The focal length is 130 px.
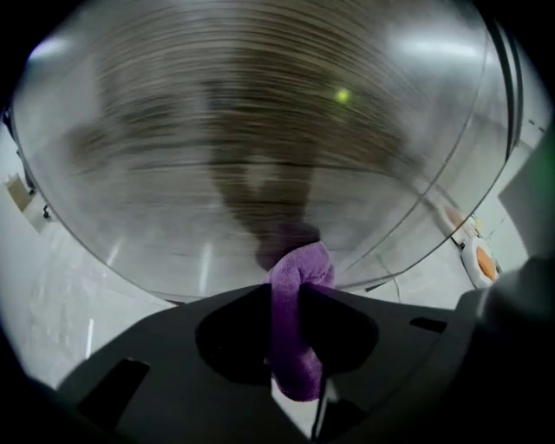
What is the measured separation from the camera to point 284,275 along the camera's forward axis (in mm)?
97

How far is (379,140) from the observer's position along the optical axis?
0.198 ft

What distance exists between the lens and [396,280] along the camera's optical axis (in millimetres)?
572

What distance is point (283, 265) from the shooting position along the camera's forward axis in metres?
0.100

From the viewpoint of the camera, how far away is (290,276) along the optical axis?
0.097 m

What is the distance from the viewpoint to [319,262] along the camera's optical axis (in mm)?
111

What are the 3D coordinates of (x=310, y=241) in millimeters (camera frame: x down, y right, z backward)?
(17, 27, -114)

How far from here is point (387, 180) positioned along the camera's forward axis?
8.1 cm

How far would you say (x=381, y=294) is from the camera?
1.662 ft

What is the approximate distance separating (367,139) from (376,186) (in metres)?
0.039

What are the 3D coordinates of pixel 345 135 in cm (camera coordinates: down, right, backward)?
(-4.6, 3.5, -5.8)

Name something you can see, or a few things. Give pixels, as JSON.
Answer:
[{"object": "purple cloth", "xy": [301, 269]}]
